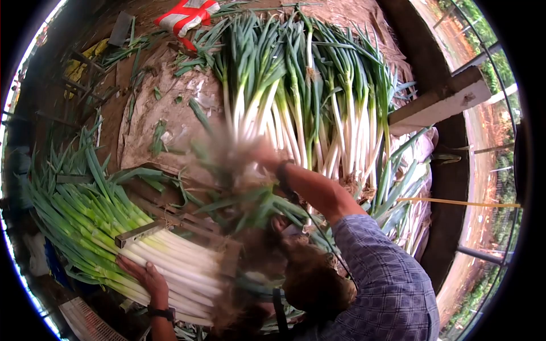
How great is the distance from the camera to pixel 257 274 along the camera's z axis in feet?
2.205

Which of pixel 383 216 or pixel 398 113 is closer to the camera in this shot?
pixel 398 113

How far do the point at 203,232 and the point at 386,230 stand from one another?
2.501 feet

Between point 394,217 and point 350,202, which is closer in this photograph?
point 350,202

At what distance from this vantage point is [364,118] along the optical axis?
1.881 feet

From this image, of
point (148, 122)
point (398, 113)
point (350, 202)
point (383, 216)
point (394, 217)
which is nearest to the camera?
point (350, 202)

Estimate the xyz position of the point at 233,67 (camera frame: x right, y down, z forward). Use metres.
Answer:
(-0.125, -0.438, 0.701)

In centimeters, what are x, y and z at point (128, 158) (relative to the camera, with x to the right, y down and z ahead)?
(-63.5, -2.7, 65.6)

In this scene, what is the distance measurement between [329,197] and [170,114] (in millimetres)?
784

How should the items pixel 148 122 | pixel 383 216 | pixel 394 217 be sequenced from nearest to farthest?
pixel 383 216, pixel 394 217, pixel 148 122

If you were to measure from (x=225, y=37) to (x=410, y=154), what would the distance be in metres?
1.141

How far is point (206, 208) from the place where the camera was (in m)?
0.685

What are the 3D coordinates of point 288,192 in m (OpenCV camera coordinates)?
(0.074, 0.078, 0.463)

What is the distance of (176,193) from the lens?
718 mm

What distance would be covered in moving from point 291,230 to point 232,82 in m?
0.668

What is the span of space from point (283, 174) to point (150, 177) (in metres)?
0.612

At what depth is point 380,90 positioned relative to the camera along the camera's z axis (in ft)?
1.827

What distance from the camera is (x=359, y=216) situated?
0.264m

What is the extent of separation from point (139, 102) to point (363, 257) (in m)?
1.056

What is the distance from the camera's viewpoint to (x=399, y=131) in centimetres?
56.7

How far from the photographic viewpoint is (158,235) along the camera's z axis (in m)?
0.440

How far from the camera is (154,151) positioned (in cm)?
71.3
